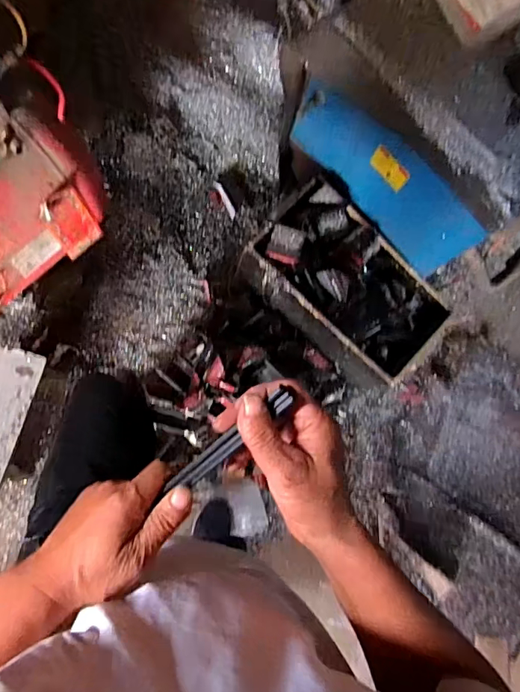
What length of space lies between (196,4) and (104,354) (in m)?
1.138

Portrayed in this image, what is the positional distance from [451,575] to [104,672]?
5.040ft

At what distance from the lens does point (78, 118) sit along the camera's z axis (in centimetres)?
152.0

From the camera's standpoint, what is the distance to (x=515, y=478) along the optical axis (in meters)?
1.542

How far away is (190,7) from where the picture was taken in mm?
1527

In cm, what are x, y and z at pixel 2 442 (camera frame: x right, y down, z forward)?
(-62.3, 23.4, 111.2)

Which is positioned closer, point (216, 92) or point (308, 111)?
point (308, 111)

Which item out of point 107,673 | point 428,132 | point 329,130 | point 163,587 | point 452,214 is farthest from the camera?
point 329,130

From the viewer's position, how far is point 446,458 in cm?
153.0

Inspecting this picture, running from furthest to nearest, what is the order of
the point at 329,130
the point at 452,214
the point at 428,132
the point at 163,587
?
the point at 329,130 > the point at 452,214 > the point at 428,132 > the point at 163,587

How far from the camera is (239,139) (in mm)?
1558

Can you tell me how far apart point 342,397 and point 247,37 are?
1.216m

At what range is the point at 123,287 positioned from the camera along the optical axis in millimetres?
1470

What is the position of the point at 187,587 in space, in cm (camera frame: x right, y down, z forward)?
(-6.0, 19.9, 37.7)

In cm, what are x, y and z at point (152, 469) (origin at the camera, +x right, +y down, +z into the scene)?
(-9.3, 10.7, 40.0)

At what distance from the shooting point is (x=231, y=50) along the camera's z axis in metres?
1.578

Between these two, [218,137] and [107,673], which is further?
[218,137]

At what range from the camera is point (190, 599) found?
0.359 meters

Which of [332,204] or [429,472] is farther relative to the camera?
[429,472]

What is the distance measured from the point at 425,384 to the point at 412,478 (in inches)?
12.18

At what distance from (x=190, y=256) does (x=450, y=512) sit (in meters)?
1.162

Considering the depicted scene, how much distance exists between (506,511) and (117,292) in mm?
1424

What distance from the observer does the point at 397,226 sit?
126.4cm
